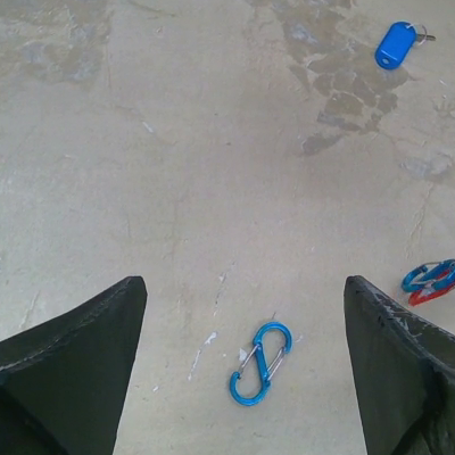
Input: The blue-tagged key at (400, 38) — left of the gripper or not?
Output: no
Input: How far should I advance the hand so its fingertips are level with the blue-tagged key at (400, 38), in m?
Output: 0.256 m
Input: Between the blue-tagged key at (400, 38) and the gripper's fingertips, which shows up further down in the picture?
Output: the gripper's fingertips
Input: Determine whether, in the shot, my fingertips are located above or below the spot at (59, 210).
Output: below
